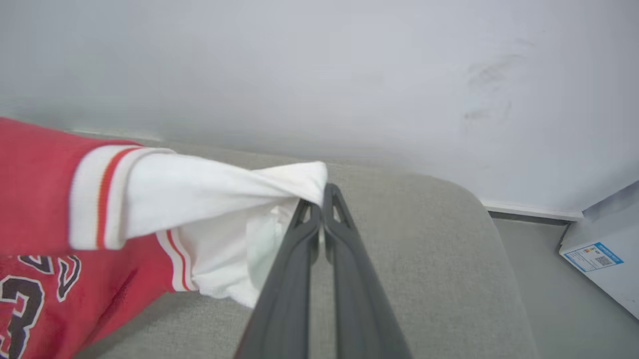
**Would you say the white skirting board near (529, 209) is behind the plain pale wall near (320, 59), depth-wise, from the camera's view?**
Yes.

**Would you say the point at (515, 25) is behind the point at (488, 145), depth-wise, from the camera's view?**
No.

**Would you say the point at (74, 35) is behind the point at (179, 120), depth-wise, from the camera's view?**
No.

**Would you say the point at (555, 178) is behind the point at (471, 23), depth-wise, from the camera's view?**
Yes.

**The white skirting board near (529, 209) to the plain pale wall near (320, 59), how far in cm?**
72 centimeters.

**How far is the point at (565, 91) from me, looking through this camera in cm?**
43 centimeters.

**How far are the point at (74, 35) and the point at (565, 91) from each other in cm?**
92 centimeters.

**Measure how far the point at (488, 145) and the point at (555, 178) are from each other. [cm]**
22 centimeters.

